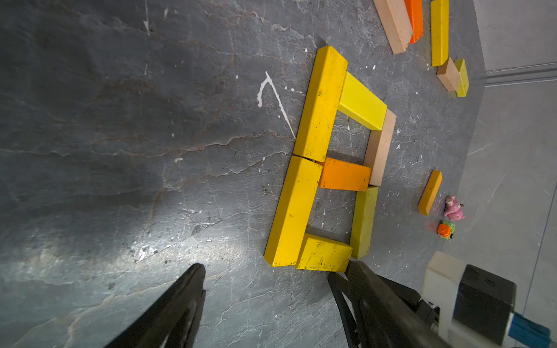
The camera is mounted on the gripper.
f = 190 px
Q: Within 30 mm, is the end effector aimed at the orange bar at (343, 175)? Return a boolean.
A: False
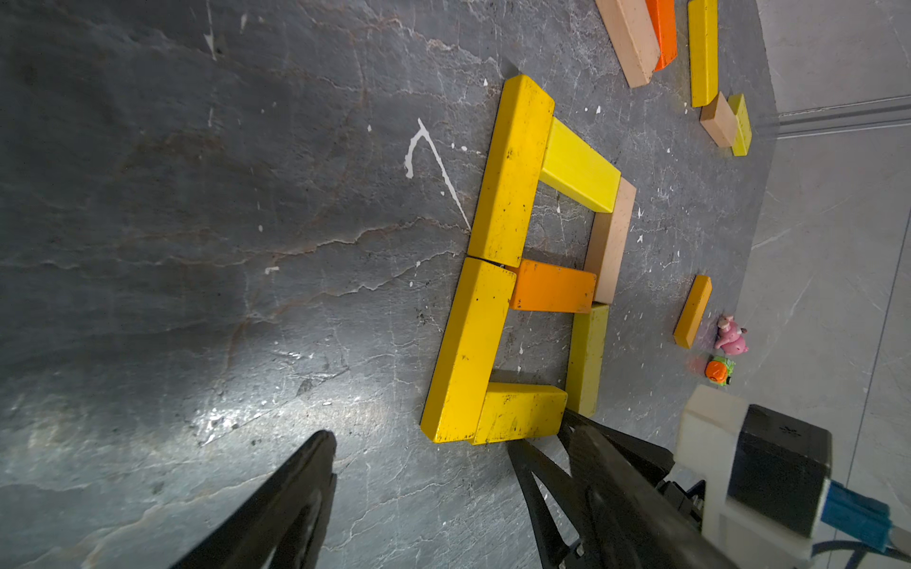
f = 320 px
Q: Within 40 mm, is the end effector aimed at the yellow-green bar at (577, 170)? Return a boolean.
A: False
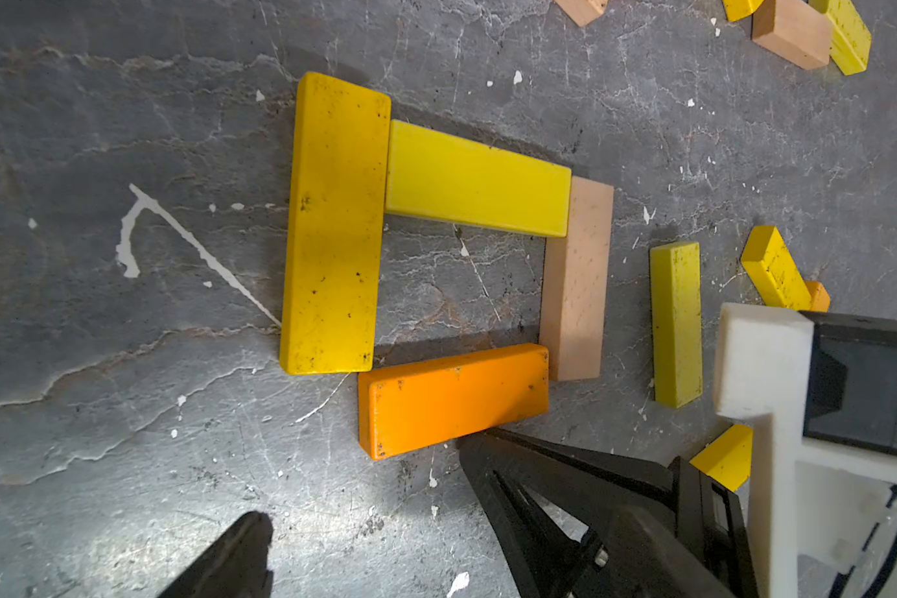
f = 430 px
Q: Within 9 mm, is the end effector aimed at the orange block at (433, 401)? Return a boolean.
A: False
